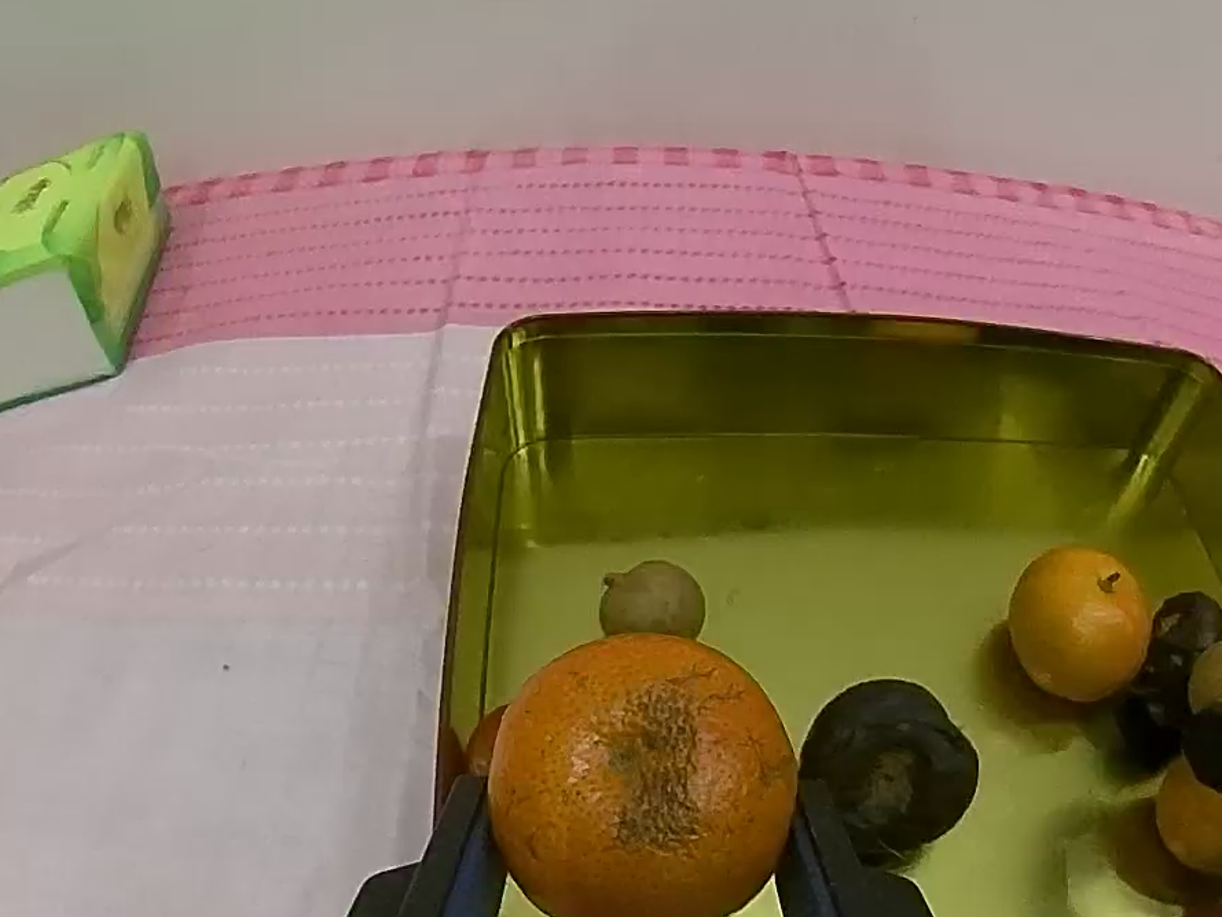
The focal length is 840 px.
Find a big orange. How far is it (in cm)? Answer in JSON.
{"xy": [643, 788], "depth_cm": 9.8}
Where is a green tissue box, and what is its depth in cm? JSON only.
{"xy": [36, 277], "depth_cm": 24.5}
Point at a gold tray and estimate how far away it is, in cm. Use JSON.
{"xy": [854, 380], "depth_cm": 24.8}
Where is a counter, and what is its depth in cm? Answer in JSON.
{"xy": [84, 586], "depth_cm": 22.7}
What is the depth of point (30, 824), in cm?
17.8
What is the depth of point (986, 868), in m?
0.18
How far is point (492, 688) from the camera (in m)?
0.21
